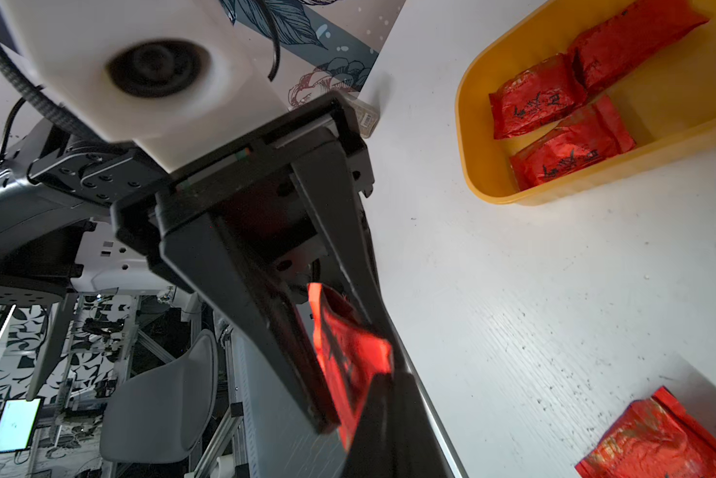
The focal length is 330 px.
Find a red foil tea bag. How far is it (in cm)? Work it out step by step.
Location: (541, 94)
Edges: (519, 74), (544, 124)
Size in the image = sqrt((544 - 519)^2 + (124 - 74)^2) = 56 px
Actual size ≈ 5.7 cm
Depth = focal length * actual size / size in the image = 330 * 5.7 / 56 = 33.6 cm
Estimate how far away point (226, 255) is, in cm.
11.1
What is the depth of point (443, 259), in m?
0.413
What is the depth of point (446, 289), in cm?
40.0
